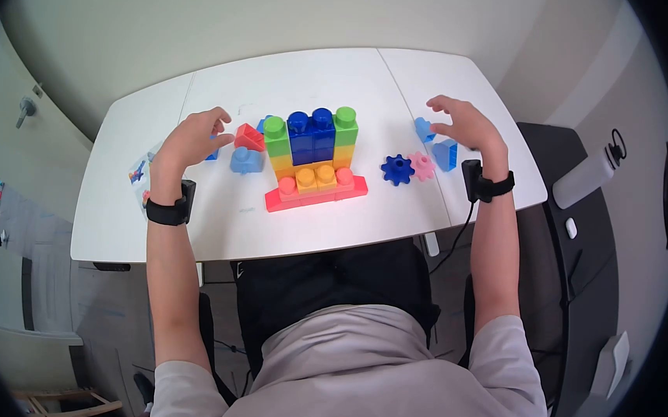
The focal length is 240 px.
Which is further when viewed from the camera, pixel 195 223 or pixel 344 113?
pixel 195 223

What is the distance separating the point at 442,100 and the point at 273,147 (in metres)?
0.297

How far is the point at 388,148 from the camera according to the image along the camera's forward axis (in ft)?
1.652

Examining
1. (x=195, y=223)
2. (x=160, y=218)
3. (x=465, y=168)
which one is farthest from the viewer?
(x=195, y=223)

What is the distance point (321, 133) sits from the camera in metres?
0.318

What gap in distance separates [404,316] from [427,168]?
12.21 inches

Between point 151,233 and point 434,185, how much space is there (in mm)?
528

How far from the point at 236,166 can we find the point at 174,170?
0.593ft

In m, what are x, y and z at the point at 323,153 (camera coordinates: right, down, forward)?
(-0.015, -0.083, 0.353)

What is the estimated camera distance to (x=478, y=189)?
0.328 m

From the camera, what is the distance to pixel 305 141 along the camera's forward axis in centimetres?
32.6

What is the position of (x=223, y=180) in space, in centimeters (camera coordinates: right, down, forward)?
(-23.5, -5.8, 46.8)

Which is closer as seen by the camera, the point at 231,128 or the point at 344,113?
the point at 344,113

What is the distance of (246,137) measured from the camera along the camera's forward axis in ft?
1.419

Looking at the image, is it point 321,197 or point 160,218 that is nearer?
point 160,218

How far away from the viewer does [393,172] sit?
47.2 centimetres

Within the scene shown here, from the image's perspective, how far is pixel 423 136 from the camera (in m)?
0.517

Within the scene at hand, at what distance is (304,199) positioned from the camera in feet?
1.390

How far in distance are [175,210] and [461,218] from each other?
528mm

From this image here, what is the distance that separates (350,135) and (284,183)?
139mm

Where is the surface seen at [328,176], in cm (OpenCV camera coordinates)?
(-0.9, -5.1, 37.7)

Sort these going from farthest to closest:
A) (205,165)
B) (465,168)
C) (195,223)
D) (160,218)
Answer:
(205,165) > (195,223) > (465,168) > (160,218)

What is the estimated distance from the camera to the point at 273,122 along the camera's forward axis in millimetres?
285
